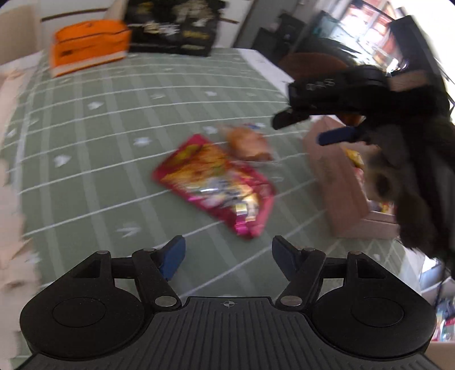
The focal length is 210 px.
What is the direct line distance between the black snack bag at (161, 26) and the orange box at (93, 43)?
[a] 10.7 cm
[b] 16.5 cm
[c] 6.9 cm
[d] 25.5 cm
b
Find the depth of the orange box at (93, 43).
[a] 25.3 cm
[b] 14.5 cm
a
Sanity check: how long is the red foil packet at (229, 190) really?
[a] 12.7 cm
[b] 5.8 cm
a
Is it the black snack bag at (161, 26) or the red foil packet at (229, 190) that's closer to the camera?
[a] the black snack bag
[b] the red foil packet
b
